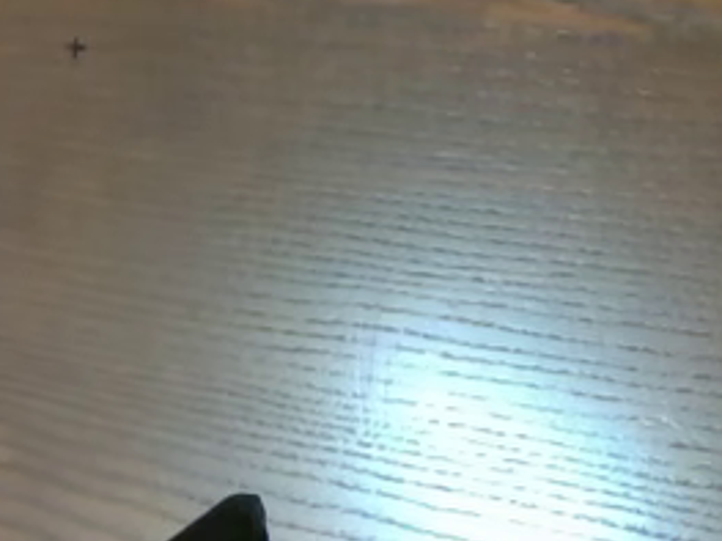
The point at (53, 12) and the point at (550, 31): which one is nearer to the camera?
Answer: point at (550, 31)
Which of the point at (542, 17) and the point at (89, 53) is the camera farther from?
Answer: point at (89, 53)
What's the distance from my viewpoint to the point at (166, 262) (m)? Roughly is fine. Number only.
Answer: 0.28
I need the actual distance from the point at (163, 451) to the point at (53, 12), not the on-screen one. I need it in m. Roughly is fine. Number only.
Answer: 0.13
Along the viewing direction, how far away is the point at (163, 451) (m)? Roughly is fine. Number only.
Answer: 0.30
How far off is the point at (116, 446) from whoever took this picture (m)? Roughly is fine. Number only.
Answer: 0.30
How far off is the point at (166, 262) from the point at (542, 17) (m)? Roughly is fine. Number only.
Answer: 0.13
